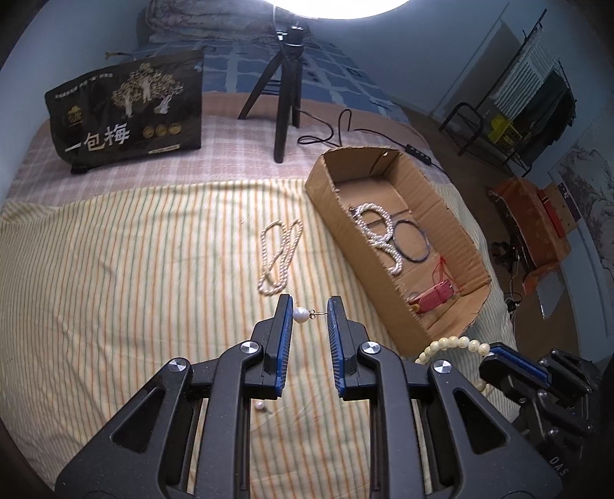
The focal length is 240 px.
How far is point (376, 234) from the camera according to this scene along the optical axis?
0.31m

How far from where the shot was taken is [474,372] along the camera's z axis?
24.9 centimetres

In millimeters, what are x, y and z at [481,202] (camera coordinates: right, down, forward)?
(1143, -264, 1242)

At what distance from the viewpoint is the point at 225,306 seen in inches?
8.36

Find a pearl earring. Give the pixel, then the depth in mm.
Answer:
[299,314], 147 mm

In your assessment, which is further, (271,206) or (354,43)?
(354,43)

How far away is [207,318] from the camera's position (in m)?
0.20

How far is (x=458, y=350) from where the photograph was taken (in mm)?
262

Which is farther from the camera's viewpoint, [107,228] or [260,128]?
[260,128]

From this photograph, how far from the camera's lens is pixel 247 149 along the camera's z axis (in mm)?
330

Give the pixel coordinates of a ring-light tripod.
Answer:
[285,88]

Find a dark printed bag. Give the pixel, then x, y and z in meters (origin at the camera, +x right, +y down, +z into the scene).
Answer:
[126,111], at (-0.231, -0.167, 0.200)

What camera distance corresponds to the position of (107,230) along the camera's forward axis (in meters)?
0.20

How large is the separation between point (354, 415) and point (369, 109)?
0.69 meters

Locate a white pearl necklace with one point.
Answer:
(279, 256)

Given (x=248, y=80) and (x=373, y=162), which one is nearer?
(x=373, y=162)

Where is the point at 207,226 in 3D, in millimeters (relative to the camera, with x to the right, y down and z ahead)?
(-112, -18, 247)

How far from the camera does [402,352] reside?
235mm

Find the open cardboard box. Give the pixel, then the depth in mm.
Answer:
(453, 218), 301 mm

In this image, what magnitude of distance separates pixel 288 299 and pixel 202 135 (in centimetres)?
32.4

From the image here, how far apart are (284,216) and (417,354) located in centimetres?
22.2

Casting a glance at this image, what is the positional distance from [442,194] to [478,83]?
2102 mm
